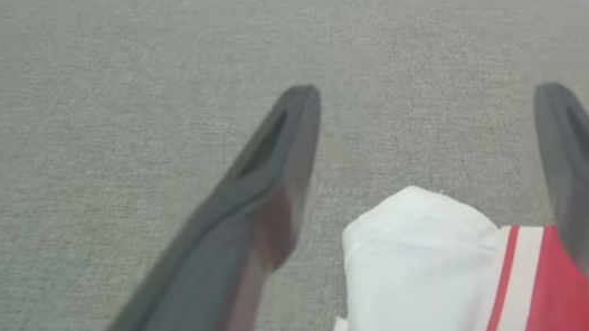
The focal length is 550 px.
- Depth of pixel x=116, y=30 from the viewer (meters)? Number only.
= 0.402
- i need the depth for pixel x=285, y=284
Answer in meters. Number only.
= 0.246
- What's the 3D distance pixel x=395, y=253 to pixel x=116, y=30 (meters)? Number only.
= 0.266
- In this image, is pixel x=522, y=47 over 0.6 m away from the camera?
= Nope.
